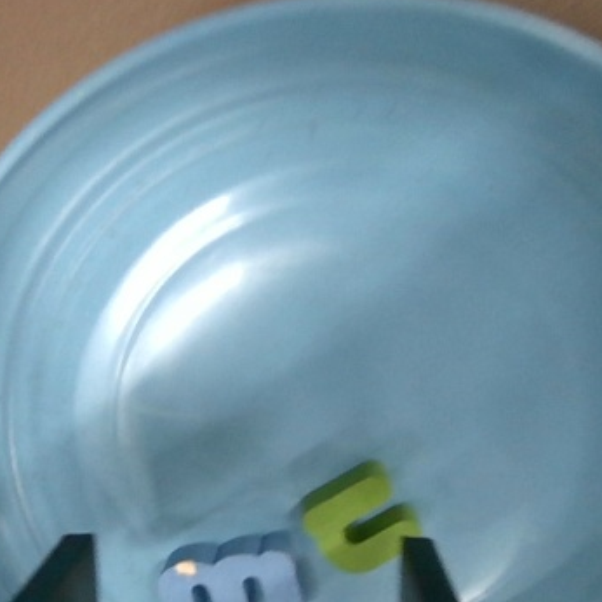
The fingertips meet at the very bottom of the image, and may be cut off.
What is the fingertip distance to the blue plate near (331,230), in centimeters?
8.9 cm
